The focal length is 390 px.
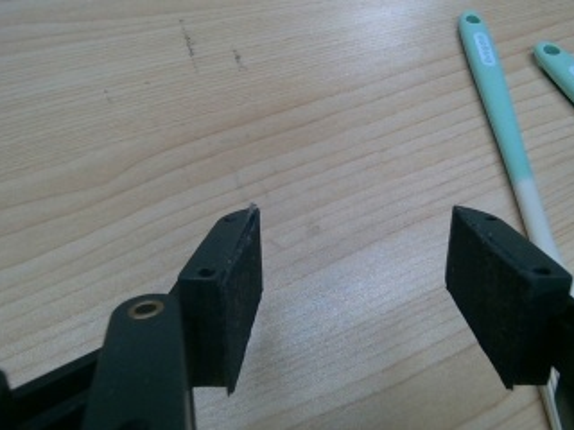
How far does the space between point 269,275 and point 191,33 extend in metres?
0.139

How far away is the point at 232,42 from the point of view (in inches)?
7.94

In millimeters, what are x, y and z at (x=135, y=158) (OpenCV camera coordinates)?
(-64, -24, 170)

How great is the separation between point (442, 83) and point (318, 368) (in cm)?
14.5

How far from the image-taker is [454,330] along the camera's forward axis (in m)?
0.132

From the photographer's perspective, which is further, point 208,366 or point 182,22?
point 182,22

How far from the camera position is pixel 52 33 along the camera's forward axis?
0.681 ft

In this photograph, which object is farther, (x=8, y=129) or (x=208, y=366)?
(x=8, y=129)

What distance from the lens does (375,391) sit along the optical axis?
0.124 metres

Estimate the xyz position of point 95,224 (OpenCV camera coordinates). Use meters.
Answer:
(-0.074, 0.004, 0.156)

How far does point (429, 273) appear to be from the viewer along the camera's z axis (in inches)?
5.59

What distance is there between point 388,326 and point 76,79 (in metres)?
0.180

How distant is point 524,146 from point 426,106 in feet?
0.156

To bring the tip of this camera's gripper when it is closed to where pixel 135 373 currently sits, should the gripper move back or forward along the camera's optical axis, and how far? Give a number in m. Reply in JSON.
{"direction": "back", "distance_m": 0.057}

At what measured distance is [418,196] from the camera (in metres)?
0.157

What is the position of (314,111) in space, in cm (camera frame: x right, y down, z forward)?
(1.3, -4.7, 17.9)

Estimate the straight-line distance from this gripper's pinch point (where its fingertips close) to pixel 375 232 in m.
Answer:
0.041

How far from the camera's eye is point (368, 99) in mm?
182

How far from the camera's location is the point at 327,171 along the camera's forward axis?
16.4cm

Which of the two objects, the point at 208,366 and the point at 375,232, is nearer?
the point at 208,366

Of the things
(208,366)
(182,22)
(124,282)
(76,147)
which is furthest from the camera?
(182,22)

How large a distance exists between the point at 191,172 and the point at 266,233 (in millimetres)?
43

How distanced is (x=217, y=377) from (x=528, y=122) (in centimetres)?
17.6

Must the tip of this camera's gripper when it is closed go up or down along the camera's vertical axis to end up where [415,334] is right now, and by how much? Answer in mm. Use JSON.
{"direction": "down", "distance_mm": 34}

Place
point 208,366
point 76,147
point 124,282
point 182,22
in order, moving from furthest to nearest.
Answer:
1. point 182,22
2. point 76,147
3. point 124,282
4. point 208,366

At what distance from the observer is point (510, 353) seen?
0.073 metres

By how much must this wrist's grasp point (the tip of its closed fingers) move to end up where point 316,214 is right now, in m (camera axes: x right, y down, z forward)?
(-0.006, -0.008, 0.042)
